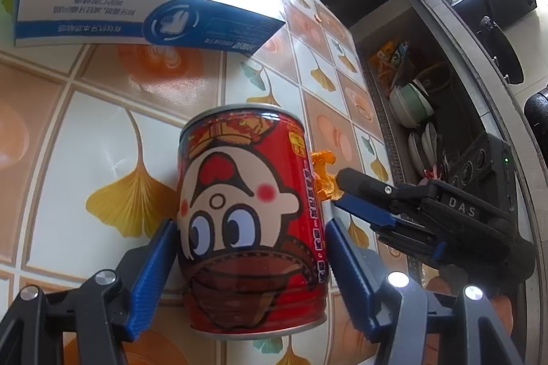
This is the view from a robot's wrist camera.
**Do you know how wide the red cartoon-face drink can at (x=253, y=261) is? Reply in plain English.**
The real width of the red cartoon-face drink can at (x=253, y=261) is roughly 0.055 metres.

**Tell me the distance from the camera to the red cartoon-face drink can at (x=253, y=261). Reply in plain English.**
The camera's distance to the red cartoon-face drink can at (x=253, y=261) comes out to 0.086 metres.

